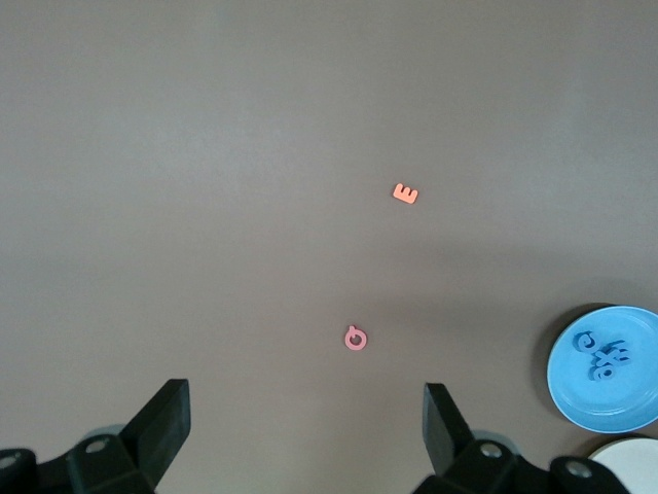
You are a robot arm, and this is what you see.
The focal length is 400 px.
Could you figure out which of the surface at (109, 461) and the surface at (352, 305) is farther away?
surface at (352, 305)
Could you figure out which of the surface at (391, 183) and the surface at (84, 454) is farther away?
surface at (391, 183)
The surface at (352, 305) to the surface at (84, 454), how far (centimetres)? Leave out the unit.
51.7
Estimate how far the surface at (77, 237) lies from the surface at (109, 461) in the physical scene. Use centimetres. Leave out the unit.
61.8
What's the range from the camera to the surface at (77, 237) (centimetres)? Leave out the unit.
61.0
Let me check the distance from the surface at (288, 66) to the surface at (484, 298). Use centimetres. Leave out the unit.
44.5
